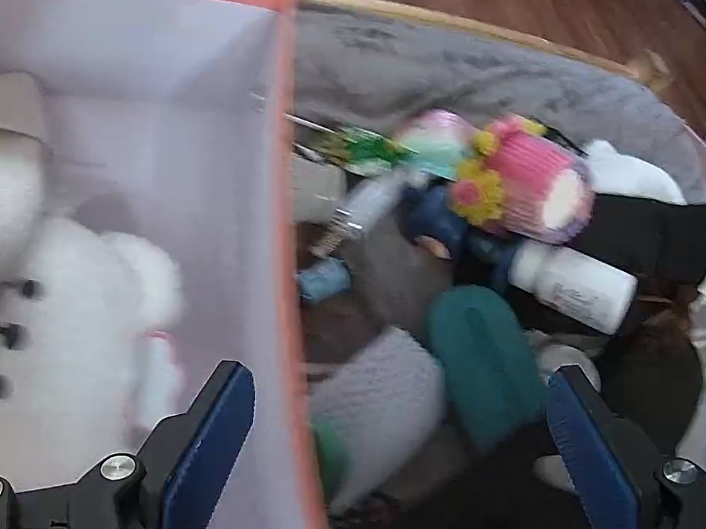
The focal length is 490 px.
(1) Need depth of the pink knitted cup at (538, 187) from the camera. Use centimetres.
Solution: 30.2
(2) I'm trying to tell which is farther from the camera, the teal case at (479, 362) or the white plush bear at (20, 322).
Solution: teal case
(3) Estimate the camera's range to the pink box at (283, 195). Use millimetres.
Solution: 220
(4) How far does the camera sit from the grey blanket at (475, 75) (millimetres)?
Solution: 475
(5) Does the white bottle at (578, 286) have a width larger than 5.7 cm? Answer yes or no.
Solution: no
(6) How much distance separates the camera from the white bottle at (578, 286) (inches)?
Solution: 12.1
